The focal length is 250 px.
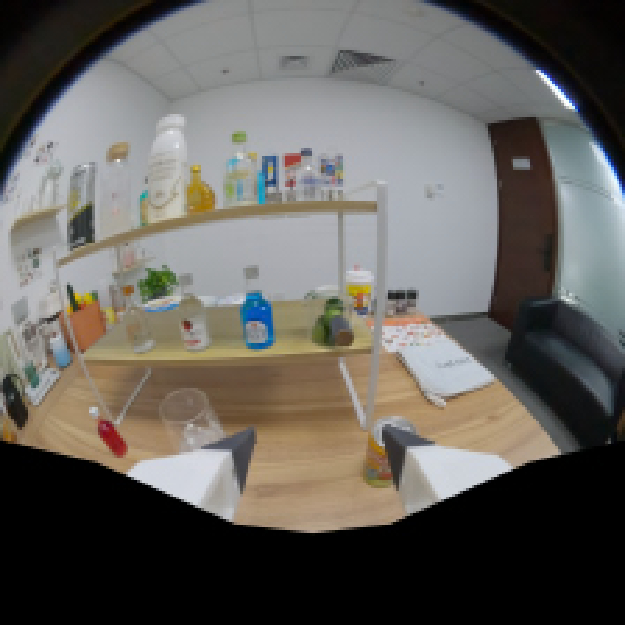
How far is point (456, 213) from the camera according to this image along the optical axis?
79.58 inches

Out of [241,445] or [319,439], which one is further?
[319,439]

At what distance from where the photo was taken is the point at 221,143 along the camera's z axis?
5.241 feet

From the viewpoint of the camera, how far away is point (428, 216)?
6.609 ft

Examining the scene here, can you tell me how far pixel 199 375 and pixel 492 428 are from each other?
60.8cm

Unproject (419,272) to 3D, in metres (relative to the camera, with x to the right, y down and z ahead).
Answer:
(1.050, -0.414, 2.209)

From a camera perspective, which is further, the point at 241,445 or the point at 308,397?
the point at 308,397

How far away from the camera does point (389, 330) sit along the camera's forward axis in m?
0.681

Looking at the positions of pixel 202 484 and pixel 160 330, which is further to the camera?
pixel 160 330

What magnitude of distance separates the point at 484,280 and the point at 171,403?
3.065m

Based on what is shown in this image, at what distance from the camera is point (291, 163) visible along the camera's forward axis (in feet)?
5.726

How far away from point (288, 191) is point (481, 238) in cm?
210.9

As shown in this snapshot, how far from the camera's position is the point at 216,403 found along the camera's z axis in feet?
1.375

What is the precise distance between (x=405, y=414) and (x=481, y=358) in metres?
1.881

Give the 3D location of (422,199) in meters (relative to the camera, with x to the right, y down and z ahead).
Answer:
(1.037, -1.084, 1.950)

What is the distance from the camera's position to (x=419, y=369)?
463mm

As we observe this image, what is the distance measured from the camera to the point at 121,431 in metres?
0.309

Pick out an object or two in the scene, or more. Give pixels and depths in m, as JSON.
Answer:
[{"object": "table", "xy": [299, 475], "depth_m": 0.279}]
